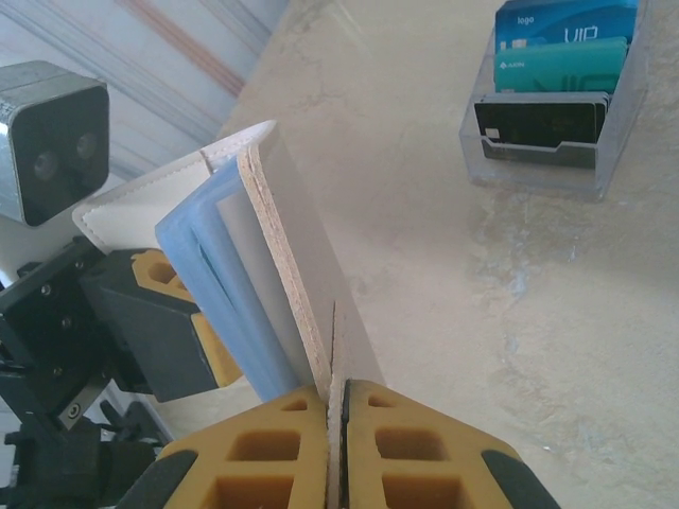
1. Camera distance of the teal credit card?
278 mm
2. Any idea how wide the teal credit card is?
31 mm
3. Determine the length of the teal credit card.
85 mm
